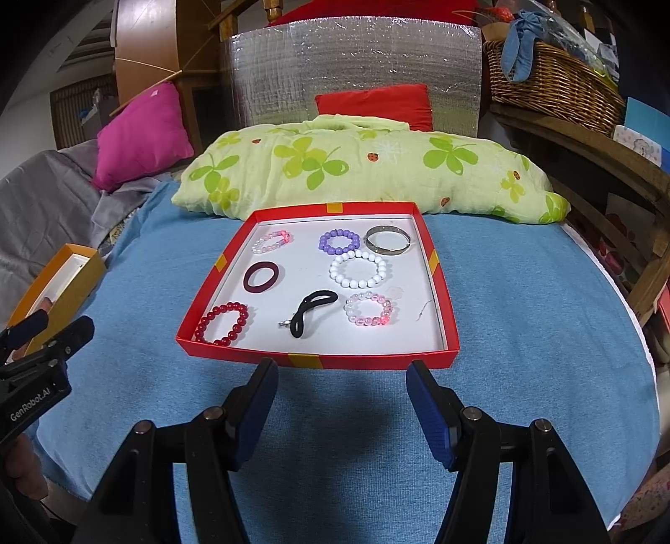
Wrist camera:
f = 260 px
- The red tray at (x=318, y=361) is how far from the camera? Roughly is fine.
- approximately 21 centimetres
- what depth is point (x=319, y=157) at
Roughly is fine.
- approximately 41 centimetres
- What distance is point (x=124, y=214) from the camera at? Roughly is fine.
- approximately 49 centimetres
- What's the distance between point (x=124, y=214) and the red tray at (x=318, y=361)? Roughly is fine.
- approximately 69 centimetres
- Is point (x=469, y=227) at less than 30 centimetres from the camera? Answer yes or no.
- no
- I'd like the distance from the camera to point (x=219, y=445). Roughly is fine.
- approximately 6 centimetres
